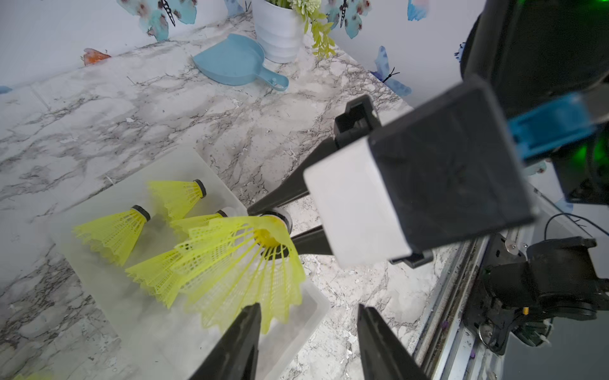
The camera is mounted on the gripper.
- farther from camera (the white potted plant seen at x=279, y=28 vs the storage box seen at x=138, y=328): white potted plant
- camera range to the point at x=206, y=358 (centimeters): 6.5
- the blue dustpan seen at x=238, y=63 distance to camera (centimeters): 46.0
